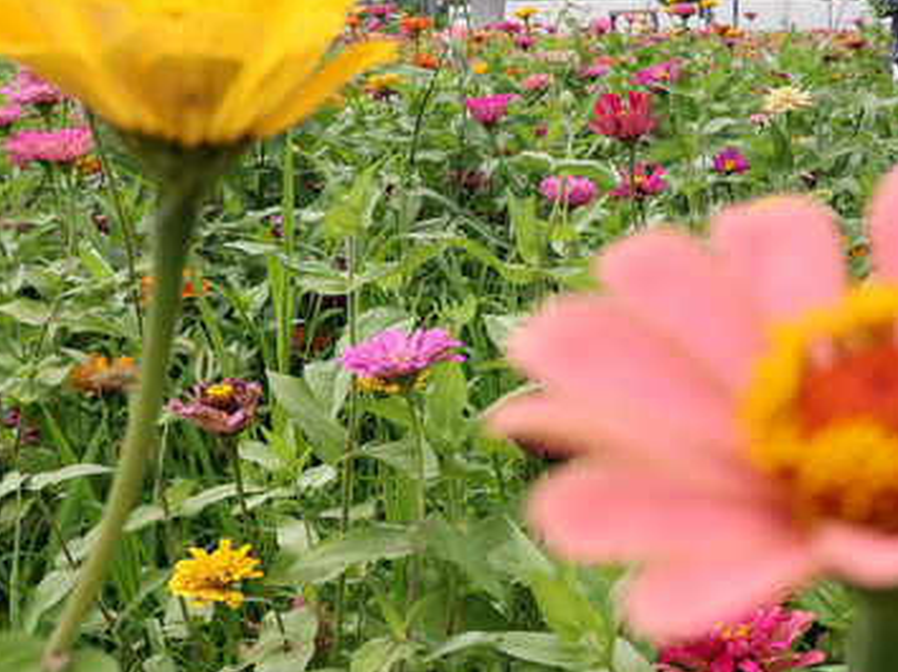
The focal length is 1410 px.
| estimated 3D distance, the large pink zinnia flower at (894, 391) to the orange flower center at (886, 407) | 0.2 cm |
| depth reading for the flower stem at (138, 414) | 17.9 cm |
| camera depth of the large pink zinnia flower at (894, 391) | 15.0 cm |
| point-to-point distance the pink flower petal at (645, 516)–the yellow zinnia flower at (163, 44) | 8.8 cm |
| the flower stem at (138, 414) ↔ the spot at pixel (810, 389) distance | 8.7 cm |
| farther item, the yellow zinnia flower at (163, 44) vs the orange flower center at (886, 407) | The yellow zinnia flower |
| the pink flower petal at (645, 516) distance from viewpoint | 13.3 cm |
| the spot at pixel (807, 447) / the spot at pixel (594, 361) distance | 2.4 cm |
